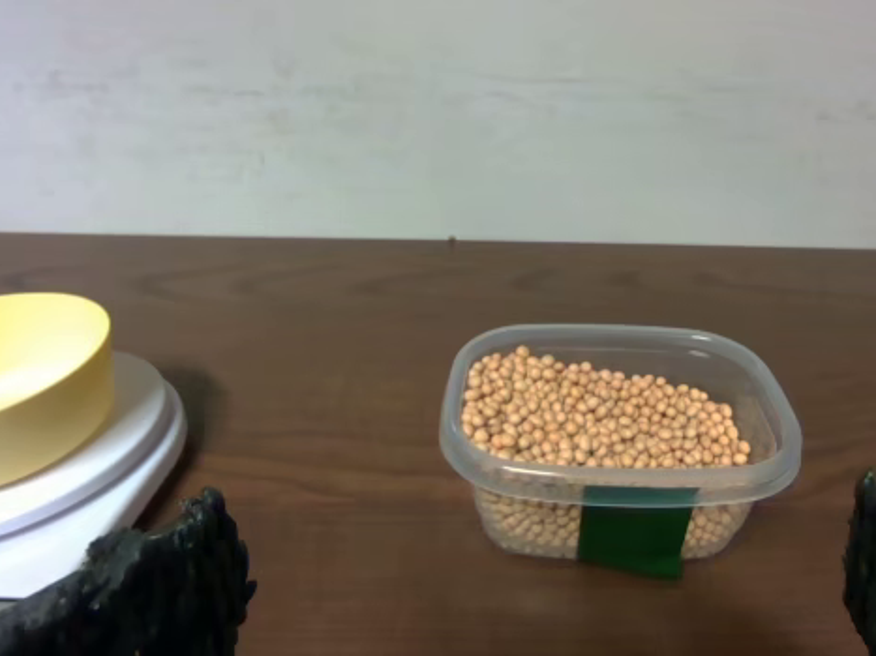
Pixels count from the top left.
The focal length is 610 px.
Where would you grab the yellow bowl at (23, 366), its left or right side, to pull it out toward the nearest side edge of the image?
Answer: left
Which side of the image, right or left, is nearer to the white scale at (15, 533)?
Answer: left
